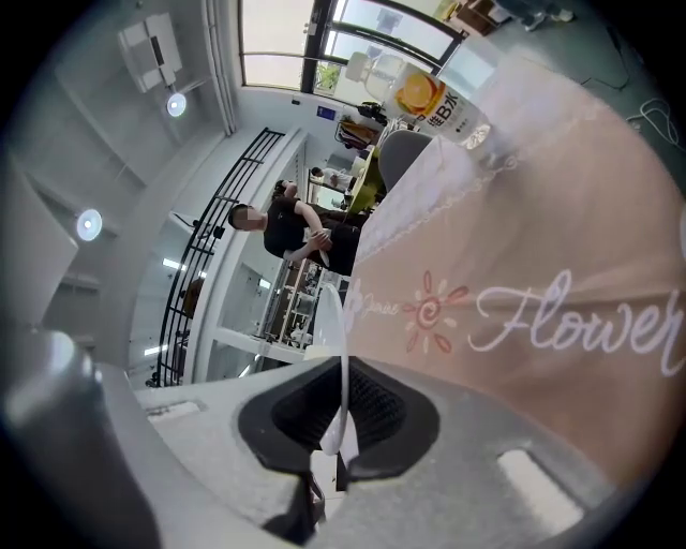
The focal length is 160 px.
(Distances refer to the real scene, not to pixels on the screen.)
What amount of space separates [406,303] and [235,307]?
3916 millimetres

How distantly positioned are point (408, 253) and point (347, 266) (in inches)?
35.28

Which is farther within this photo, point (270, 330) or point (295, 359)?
point (270, 330)

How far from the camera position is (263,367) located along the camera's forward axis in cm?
440.1

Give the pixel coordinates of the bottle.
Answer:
(424, 90)

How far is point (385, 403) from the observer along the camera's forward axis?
64 mm

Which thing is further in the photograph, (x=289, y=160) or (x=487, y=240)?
(x=289, y=160)

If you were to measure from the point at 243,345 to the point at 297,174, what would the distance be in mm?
4928

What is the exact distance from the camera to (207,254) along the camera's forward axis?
2650 millimetres

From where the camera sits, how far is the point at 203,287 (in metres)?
2.325

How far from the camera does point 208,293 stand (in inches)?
92.12

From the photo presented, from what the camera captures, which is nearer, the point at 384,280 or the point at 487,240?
the point at 487,240

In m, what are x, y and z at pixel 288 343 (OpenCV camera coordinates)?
(-1.107, 1.357, 2.993)

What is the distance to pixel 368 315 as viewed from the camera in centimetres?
35.8

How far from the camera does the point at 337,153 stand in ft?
12.629

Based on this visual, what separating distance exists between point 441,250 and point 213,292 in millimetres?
3316

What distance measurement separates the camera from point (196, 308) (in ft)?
7.358

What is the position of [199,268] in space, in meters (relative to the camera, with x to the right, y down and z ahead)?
(-2.953, -0.139, 2.667)
